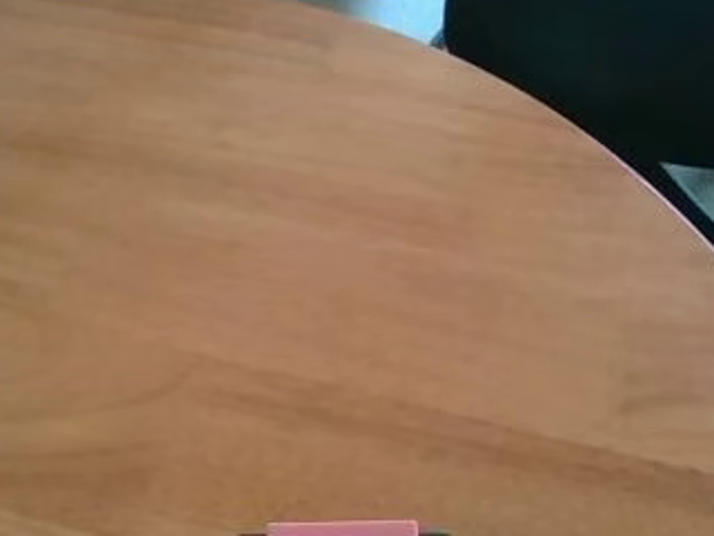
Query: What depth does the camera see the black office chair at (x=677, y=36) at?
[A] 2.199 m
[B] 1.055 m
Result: B
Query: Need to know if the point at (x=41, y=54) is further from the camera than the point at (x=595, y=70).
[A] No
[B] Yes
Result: A
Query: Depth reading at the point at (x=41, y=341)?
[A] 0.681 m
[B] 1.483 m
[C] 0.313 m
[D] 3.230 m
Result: C
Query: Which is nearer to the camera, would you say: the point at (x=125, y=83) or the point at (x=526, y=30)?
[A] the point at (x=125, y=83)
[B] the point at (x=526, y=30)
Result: A
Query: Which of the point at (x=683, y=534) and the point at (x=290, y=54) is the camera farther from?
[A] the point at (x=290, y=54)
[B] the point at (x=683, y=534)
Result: A
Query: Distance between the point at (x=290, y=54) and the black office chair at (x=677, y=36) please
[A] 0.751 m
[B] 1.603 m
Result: A
